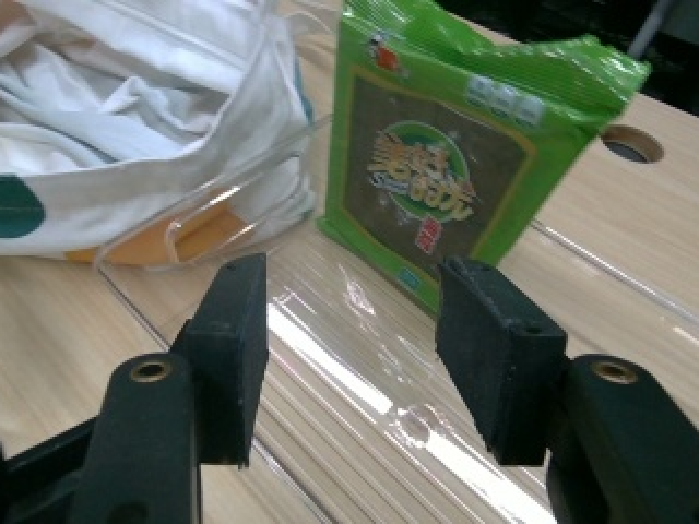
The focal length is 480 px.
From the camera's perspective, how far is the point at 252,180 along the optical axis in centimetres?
24.1

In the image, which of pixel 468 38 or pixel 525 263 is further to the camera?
pixel 525 263

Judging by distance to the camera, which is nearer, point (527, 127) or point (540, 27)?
point (527, 127)

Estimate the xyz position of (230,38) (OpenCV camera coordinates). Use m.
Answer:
(-0.074, -0.139, 0.289)

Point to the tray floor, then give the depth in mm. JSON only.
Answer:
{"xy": [376, 370], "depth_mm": 249}

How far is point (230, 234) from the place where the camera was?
10.56 inches

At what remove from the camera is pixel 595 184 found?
36.3 cm

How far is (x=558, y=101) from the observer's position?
163 mm

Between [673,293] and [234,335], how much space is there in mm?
320

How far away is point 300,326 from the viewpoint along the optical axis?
0.851ft

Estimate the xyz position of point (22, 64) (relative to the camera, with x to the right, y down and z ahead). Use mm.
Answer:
(-252, -153, 345)

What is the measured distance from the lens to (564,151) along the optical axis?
169 millimetres

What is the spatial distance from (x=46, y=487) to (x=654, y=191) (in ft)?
1.353

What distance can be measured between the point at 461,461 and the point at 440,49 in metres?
0.180

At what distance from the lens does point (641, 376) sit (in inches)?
2.81

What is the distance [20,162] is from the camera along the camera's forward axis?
0.297 meters

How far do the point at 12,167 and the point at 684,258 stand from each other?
44.6 centimetres
